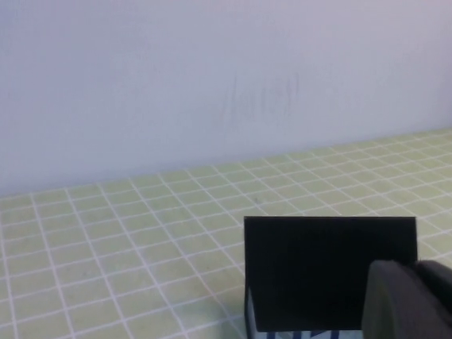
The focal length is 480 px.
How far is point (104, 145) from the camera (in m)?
0.76
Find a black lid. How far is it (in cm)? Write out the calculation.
Pixel: (307, 263)
Edges: (330, 217), (330, 329)
Apparent size = 329 - 217 = 112 px
True size ≈ 10.1 cm
Depth = focal length · true size / apparent size = 480 · 10.1 / 112 = 43.3 cm
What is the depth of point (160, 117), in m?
0.77
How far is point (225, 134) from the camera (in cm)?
83.8
